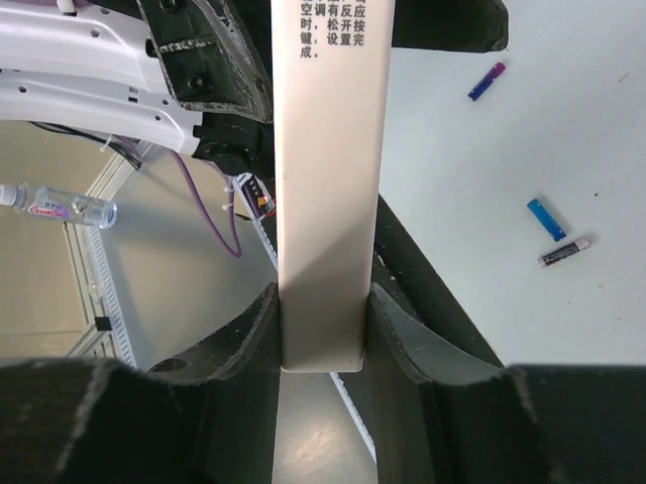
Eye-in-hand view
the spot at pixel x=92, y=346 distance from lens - 0.74 m
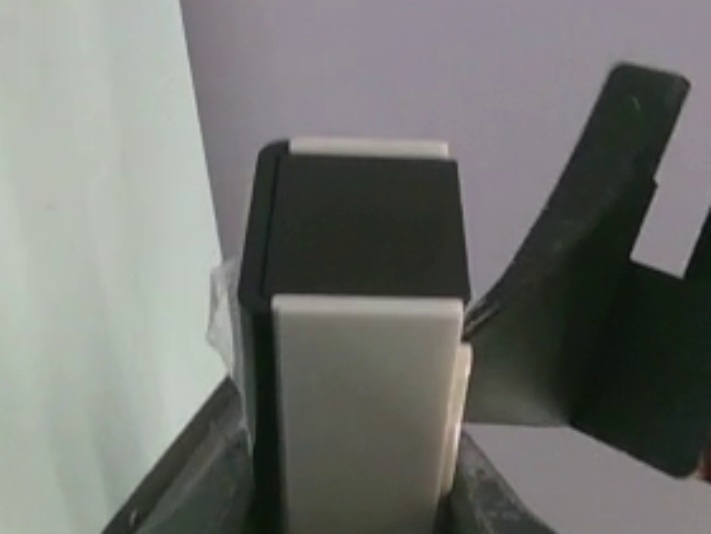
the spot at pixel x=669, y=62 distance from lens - 0.74 m
